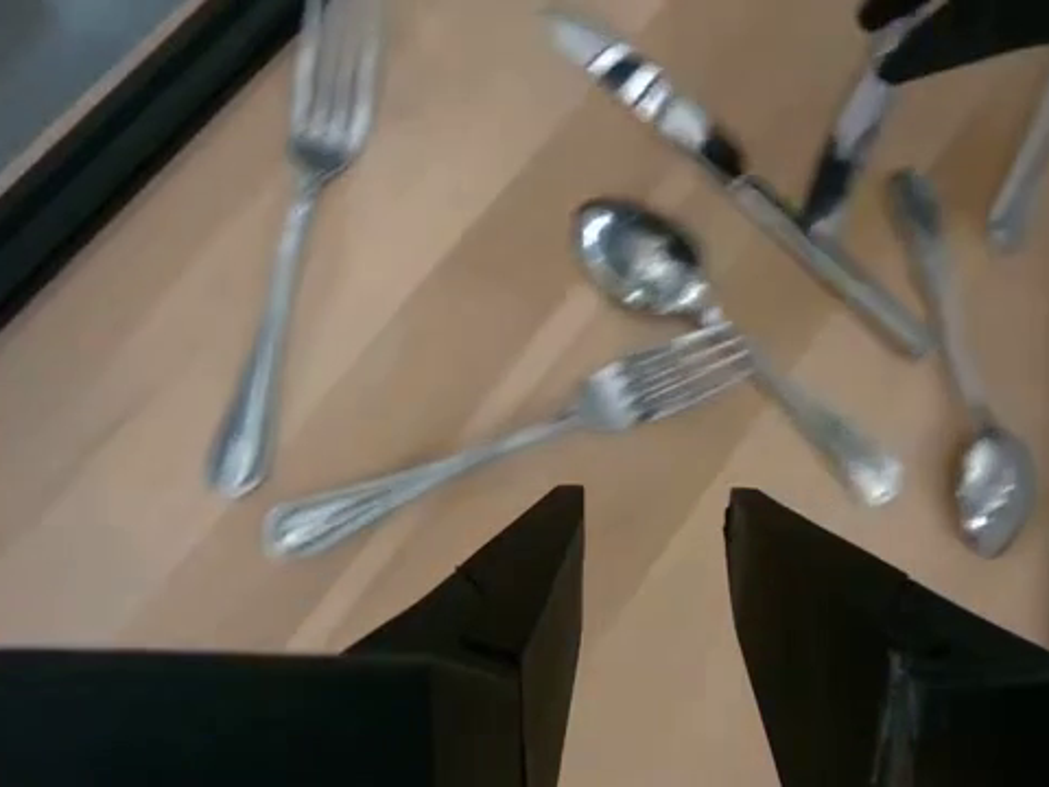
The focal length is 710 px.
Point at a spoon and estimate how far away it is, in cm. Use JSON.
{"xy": [995, 488], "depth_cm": 31.2}
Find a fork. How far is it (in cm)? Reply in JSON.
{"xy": [665, 379], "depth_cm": 29.2}
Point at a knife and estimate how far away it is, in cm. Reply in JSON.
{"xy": [617, 66], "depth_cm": 30.0}
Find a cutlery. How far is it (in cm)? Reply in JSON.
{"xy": [1015, 197], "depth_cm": 33.5}
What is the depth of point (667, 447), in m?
0.290
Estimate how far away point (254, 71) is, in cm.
26.7
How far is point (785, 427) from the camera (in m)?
0.301
